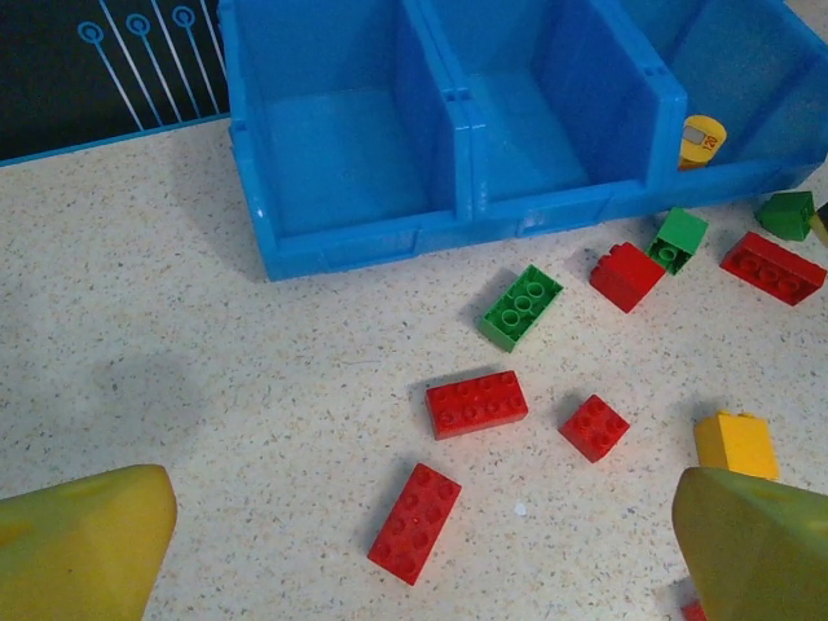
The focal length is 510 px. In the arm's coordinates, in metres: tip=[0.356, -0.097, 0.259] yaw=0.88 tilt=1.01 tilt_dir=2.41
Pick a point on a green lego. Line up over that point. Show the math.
Green lego: at (507, 322)
Going straight down, the gripper lands at: (395, 569)
Offset right in the picture ≈ 0.078 m
Offset up in the picture ≈ 0.166 m
Picture right, in the arm's axes = (cos(yaw), sin(yaw)) = (cos(0.88), sin(0.88)) = (0.637, 0.771)
Picture up, in the arm's axes = (-sin(yaw), cos(yaw)) = (-0.771, 0.637)
Move = offset right × picture right + offset up × picture up = 0.078 × (0.637, 0.771) + 0.166 × (-0.771, 0.637) = (-0.078, 0.166) m
New position = tip + move = (0.356, -0.097) + (-0.078, 0.166) = (0.278, 0.069) m
Length of the move = √((-0.078)² + 0.166²) = 0.183 m
Lined up already (within 0.02 m)? 0.183 ≥ 0.02, so no
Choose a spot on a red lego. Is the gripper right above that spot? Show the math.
Red lego: at (406, 537)
Going straight down, the gripper lands at: (395, 569)
Offset right in the picture ≈ 0.006 m
Offset up in the picture ≈ 0.016 m
Picture right, in the arm's axes = (cos(yaw), sin(yaw)) = (cos(0.88), sin(0.88)) = (0.637, 0.771)
Picture up, in the arm's axes = (-sin(yaw), cos(yaw)) = (-0.771, 0.637)
Move = offset right × picture right + offset up × picture up = 0.006 × (0.637, 0.771) + 0.016 × (-0.771, 0.637) = (-0.009, 0.015) m
New position = tip + move = (0.356, -0.097) + (-0.009, 0.015) = (0.347, -0.082) m
Length of the move = √((-0.009)² + 0.015²) = 0.017 m
Lined up (within 0.02 m)? 0.017 < 0.02, so yes
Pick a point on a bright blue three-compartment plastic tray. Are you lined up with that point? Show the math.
Bright blue three-compartment plastic tray: at (404, 128)
Going straight down, the gripper lands at: (395, 569)
Offset right in the picture ≈ -0.003 m
Offset up in the picture ≈ 0.376 m
Picture right, in the arm's axes = (cos(yaw), sin(yaw)) = (cos(0.88), sin(0.88)) = (0.637, 0.771)
Picture up, in the arm's axes = (-sin(yaw), cos(yaw)) = (-0.771, 0.637)
Move = offset right × picture right + offset up × picture up = -0.003 × (0.637, 0.771) + 0.376 × (-0.771, 0.637) = (-0.292, 0.237) m
New position = tip + move = (0.356, -0.097) + (-0.292, 0.237) = (0.064, 0.140) m
Length of the move = √((-0.292)² + 0.237²) = 0.376 m
Lined up (within 0.02 m)? 0.376 ≥ 0.02, so no
